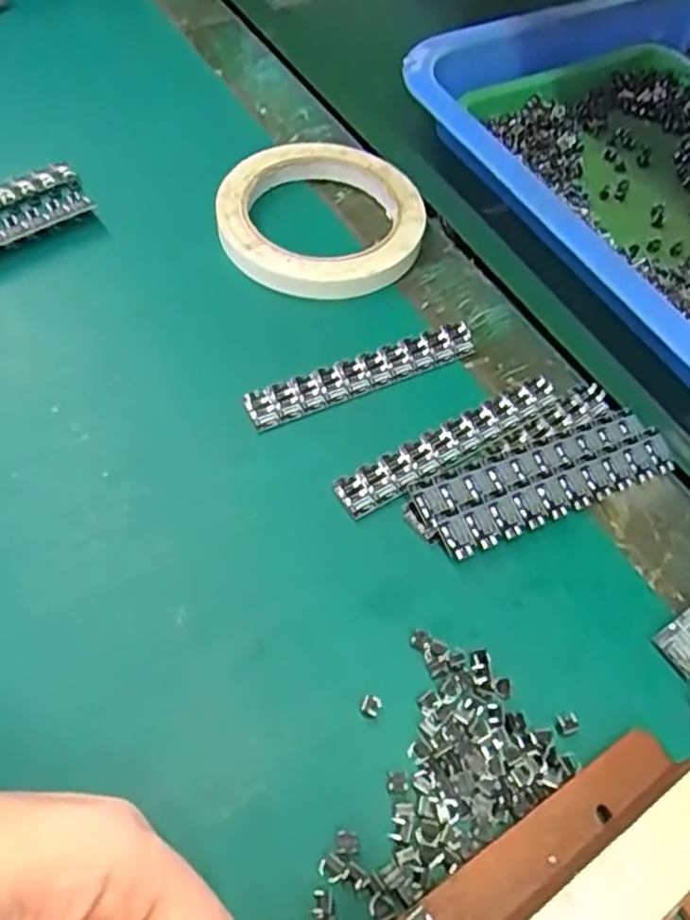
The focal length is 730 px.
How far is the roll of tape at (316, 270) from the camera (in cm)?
37.1
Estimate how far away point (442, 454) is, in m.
0.303
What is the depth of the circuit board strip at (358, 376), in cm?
32.3
